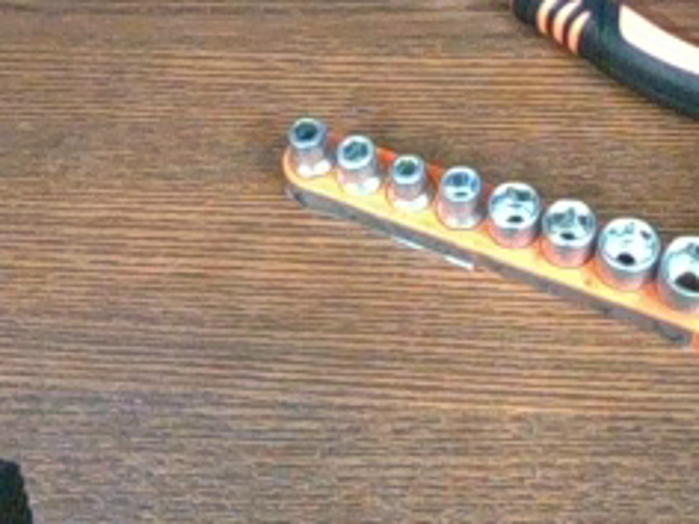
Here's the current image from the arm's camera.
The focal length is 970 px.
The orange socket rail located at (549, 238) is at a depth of 20 centimeters.
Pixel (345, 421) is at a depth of 21 centimeters.
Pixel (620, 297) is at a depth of 20 centimeters.
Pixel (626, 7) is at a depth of 23 centimeters.
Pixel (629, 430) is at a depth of 20 centimeters.
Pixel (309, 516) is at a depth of 20 centimeters.
